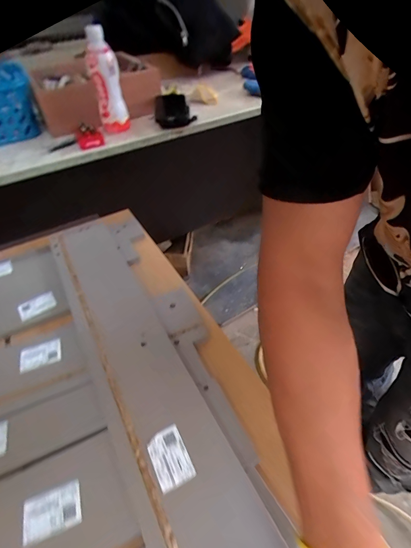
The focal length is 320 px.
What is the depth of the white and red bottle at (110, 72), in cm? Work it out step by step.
Edge pixels: (90, 24), (119, 133)
Physical size ≈ 26.7 cm
Apparent size = √((119 - 90)² + (133 - 24)²) = 113 px
Distance from the camera = focal length × physical size / apparent size = 320 × 26.7 / 113 = 75.6 cm
